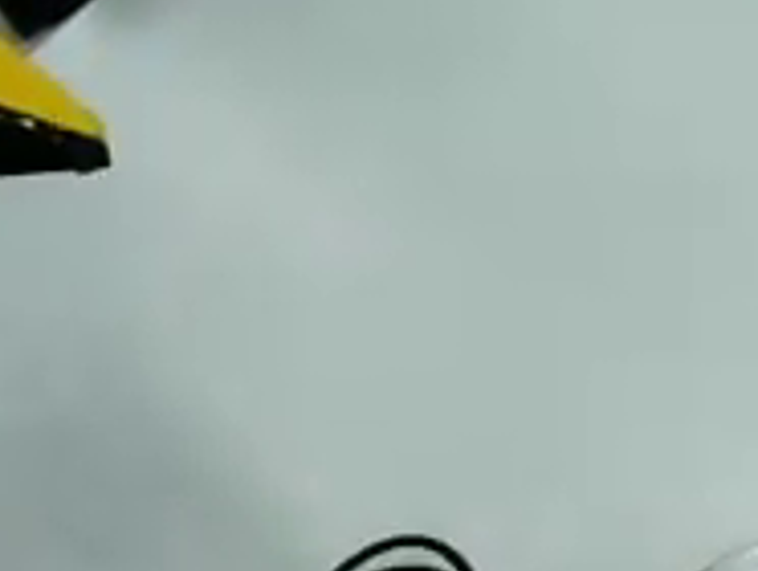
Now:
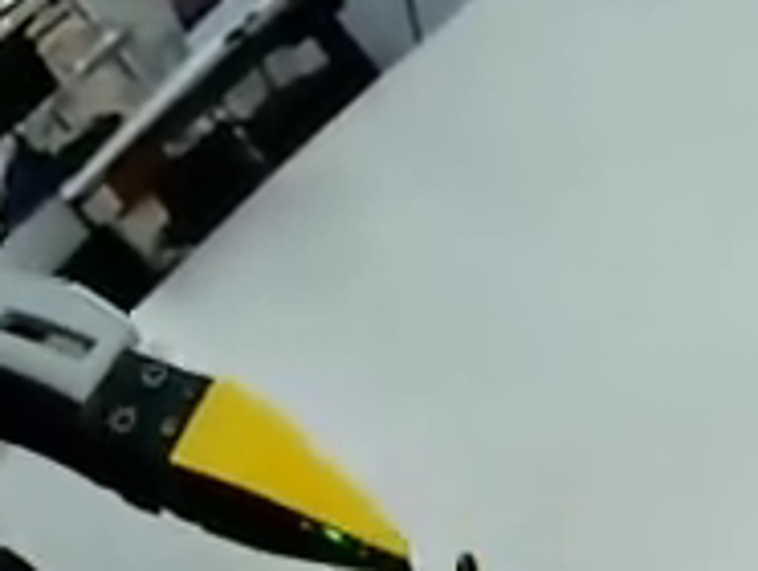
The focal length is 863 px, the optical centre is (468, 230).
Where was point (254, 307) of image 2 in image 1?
[229, 37]
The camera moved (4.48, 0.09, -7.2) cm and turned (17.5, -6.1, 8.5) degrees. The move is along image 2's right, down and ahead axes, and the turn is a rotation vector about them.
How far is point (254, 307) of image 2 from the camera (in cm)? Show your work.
Match in image 1: (229, 37)
Lens distortion: too large to triangulate
Depth by eye ≈ 43.3 cm
